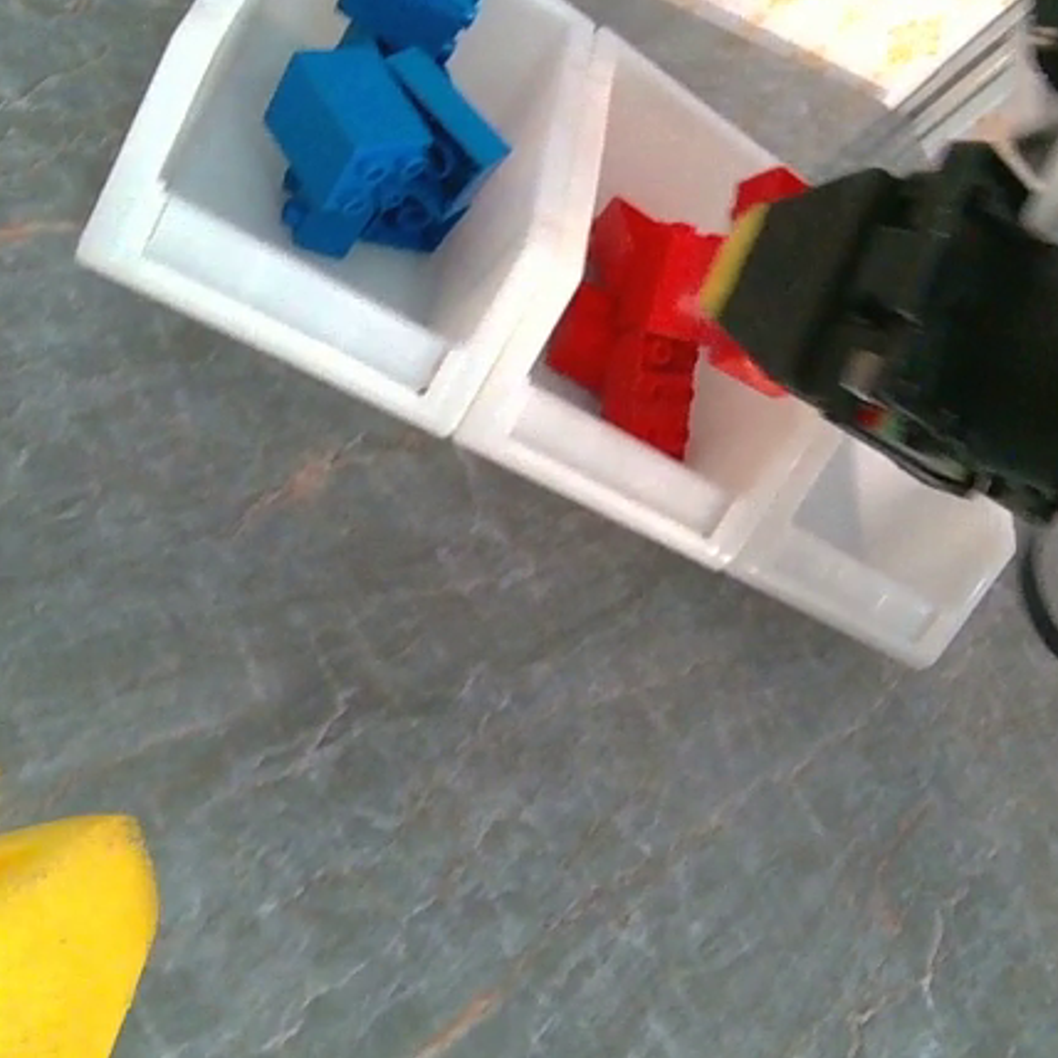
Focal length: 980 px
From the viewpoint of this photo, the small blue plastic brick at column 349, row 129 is 29.8 centimeters away.
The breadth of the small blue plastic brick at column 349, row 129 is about 4.3 centimeters.
